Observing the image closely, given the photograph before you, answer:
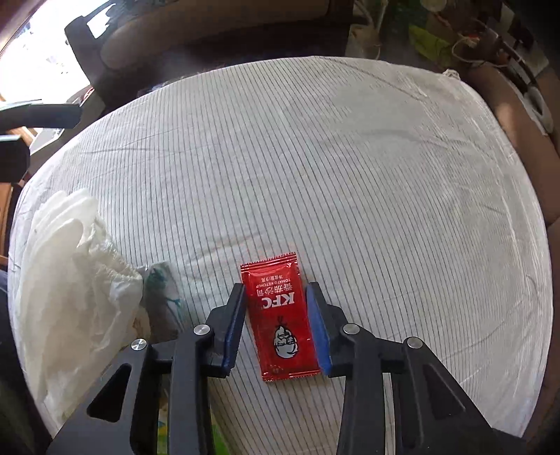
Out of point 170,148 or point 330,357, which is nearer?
point 330,357

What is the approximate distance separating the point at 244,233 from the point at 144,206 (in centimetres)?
8.0

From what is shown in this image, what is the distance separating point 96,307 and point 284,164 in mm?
142

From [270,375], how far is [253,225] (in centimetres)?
8.8

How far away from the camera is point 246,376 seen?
0.105 metres

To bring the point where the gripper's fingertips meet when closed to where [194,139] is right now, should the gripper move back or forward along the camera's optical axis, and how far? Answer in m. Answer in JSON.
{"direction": "forward", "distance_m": 0.022}

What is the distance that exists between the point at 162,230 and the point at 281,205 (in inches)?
3.20

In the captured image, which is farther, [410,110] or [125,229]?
[410,110]

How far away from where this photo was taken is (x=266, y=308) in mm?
110

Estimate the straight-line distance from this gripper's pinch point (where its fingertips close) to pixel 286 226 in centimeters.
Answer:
4.1

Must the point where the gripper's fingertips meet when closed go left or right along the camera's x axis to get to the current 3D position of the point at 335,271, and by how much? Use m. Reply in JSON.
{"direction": "right", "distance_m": 0.034}

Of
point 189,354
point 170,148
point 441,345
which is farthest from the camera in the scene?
point 170,148

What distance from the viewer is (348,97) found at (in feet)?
0.529

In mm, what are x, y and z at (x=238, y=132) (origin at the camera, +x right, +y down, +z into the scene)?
(-28, -76, 151)

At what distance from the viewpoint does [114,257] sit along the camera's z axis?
0.093m

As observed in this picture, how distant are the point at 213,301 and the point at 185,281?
0.071 feet

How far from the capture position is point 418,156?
0.470ft

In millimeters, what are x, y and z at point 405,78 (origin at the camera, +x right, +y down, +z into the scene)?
(157, -185, 174)

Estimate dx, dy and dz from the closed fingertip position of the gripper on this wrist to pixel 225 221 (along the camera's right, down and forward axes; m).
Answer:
(-0.032, -0.043, 0.003)

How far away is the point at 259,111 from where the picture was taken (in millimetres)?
157

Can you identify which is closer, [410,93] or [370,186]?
[370,186]

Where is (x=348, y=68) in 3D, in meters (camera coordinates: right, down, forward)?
(0.081, -0.181, 0.176)

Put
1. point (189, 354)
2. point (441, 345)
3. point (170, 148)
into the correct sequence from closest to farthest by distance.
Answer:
point (189, 354), point (441, 345), point (170, 148)

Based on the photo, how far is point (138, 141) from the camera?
155 millimetres

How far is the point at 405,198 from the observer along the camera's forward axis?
0.437 feet

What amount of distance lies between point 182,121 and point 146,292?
0.141m

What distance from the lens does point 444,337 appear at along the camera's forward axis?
0.105m
